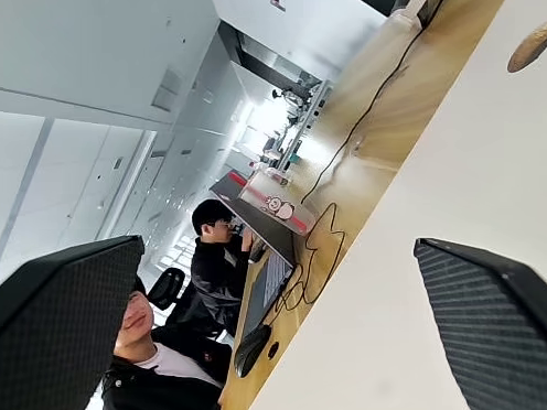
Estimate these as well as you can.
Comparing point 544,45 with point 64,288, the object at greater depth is point 544,45.
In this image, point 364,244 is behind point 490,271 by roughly 368 mm.
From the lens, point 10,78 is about 2299 mm away.
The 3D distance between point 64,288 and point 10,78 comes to 2907 mm.
